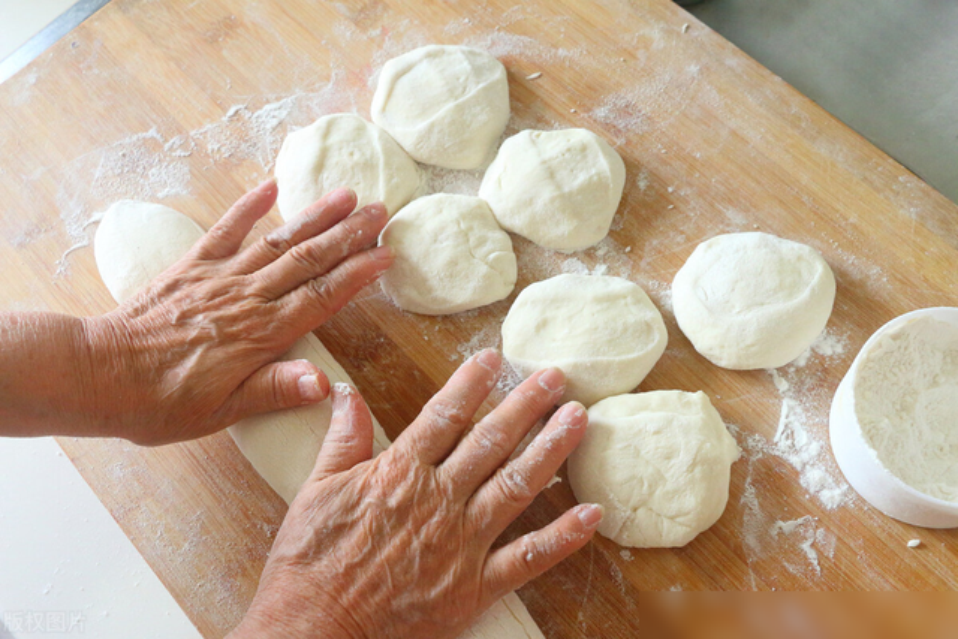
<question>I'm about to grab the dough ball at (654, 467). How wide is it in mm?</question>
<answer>Roughly 80mm.</answer>
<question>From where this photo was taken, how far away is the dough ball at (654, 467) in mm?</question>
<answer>437mm or so.</answer>
